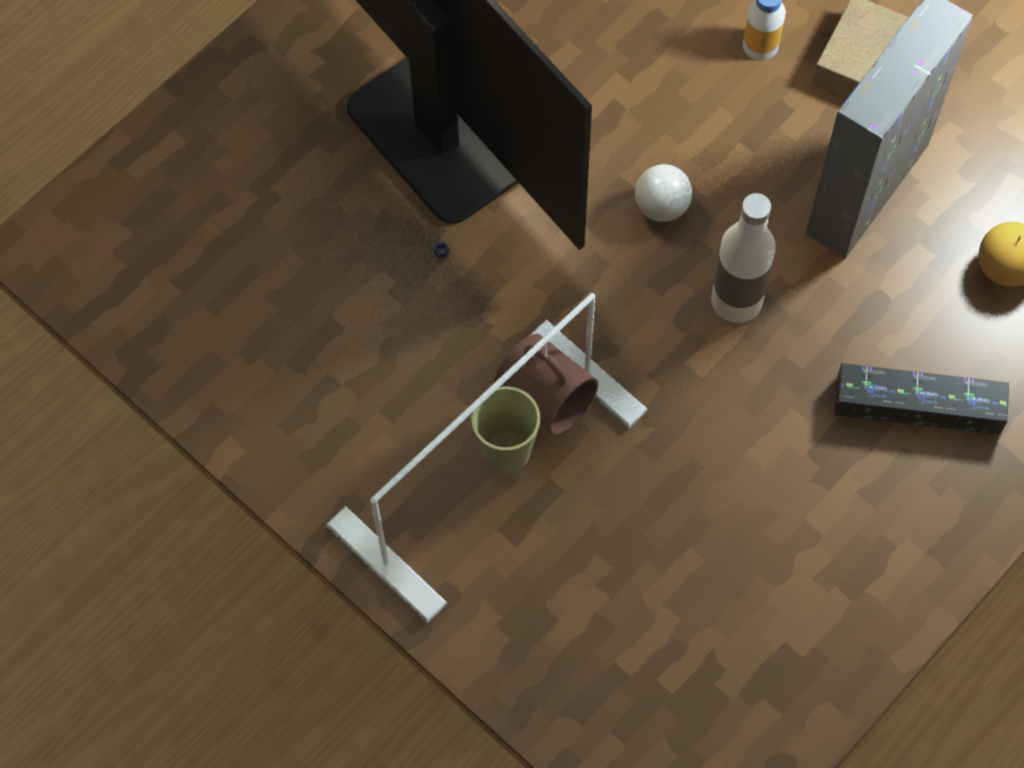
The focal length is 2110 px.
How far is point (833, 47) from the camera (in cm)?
253.6
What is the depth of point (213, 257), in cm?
248.1
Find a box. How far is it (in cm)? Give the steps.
Position in the image: (921, 398)
Opposite edges: (836, 389), (1007, 408)
Apparent span = sqrt((1007 - 836)**2 + (408 - 389)**2) = 172 px
Physical span ~ 19.1 cm
Distance from the camera = focal length * physical span / apparent span = 2110 * 19.1 / 172 = 234.3 cm
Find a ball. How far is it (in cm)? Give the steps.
Position in the image: (663, 193)
Opposite edges: (663, 164), (663, 221)
Apparent span = 221 - 164 = 57 px
Physical span ~ 6.6 cm
Distance from the camera = focal length * physical span / apparent span = 2110 * 6.6 / 57 = 244.3 cm
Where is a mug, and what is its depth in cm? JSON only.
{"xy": [551, 384], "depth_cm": 227.0}
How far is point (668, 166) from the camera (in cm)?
245.8
